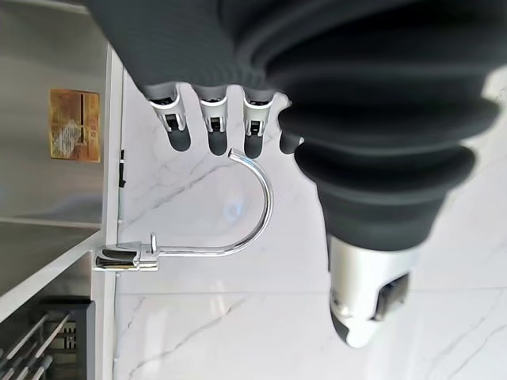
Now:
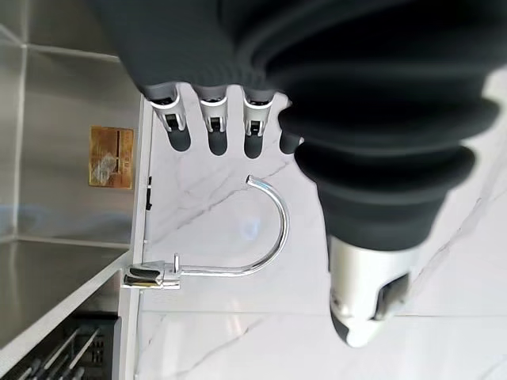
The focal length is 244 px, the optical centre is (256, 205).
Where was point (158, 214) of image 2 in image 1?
[132, 191]
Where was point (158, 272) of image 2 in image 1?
[135, 254]
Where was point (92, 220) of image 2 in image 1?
[56, 197]
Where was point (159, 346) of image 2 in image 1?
[139, 328]
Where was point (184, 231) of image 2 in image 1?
[162, 210]
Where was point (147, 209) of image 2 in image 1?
[121, 186]
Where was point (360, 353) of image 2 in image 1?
hidden
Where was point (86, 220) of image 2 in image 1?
[49, 197]
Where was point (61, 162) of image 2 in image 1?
[16, 131]
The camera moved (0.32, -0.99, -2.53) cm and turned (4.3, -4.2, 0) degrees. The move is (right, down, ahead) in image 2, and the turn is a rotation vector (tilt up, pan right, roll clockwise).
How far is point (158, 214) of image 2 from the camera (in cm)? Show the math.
Same point in image 1: (132, 191)
Lens distortion: small
With the camera's turn undone = (132, 191) rotated by (-4.3, 4.2, 0) degrees = (154, 209)
Parallax in y = 209 - 214 = -5 px, too small to triangulate
Estimated depth ≈ 56.1 cm
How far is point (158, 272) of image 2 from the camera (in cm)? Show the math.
Same point in image 1: (135, 254)
Lens distortion: small
With the camera's turn undone = (135, 254) rotated by (-4.3, 4.2, 0) degrees = (155, 271)
Parallax in x = 155 - 158 = -3 px, too small to triangulate
Estimated depth ≈ 44.6 cm
